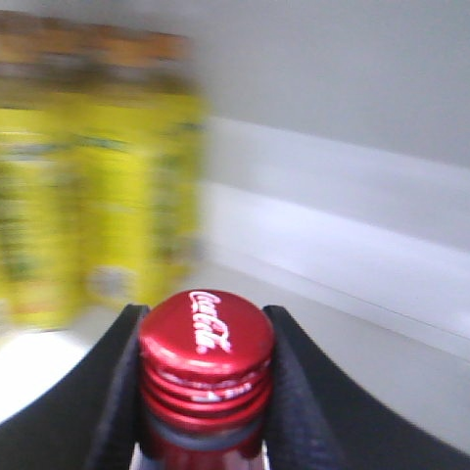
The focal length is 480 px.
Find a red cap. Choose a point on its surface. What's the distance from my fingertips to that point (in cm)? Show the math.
Where the fingertips would meet: at (208, 341), depth ≈ 12.0 cm
Red cap: at (208, 340), depth ≈ 7.9 cm
Ahead = object depth - fingertip depth = 7.9 - 12.0 = -4.1 cm
Right of the fingertips ≈ 0.0 cm
Down from the fingertips ≈ -1.1 cm
Straight-line distance = √(ahead² + right² + down²) = √((-4.1)² + 0.0² + (-1.1)²) = 4.2 cm
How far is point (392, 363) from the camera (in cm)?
41.9
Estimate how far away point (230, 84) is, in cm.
43.3
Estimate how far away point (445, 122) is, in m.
0.360
